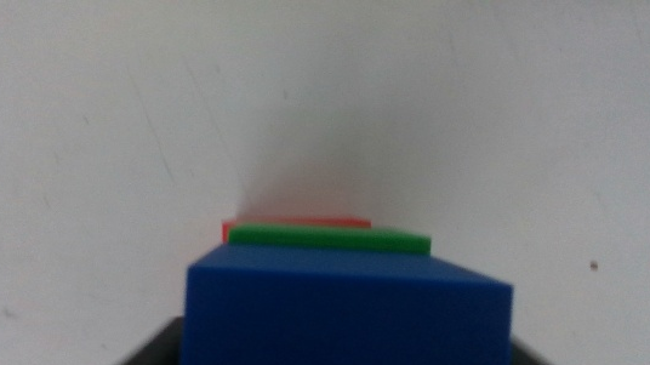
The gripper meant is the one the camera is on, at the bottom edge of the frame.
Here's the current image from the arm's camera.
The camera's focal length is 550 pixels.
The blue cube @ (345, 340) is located 2 centimetres from the end effector's fingertips.
